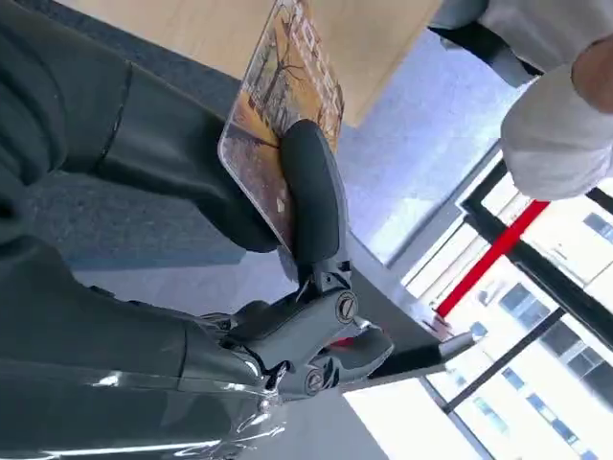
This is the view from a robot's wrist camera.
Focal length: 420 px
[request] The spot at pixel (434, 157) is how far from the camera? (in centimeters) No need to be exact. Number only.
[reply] 294
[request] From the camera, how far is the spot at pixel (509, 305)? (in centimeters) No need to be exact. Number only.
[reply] 368
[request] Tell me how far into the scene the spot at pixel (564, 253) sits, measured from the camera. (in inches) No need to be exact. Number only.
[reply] 127
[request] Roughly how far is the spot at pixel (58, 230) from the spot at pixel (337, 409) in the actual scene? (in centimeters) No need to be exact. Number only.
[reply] 252
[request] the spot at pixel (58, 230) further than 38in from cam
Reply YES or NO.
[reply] YES
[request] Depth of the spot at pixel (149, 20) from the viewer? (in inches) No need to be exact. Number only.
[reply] 13
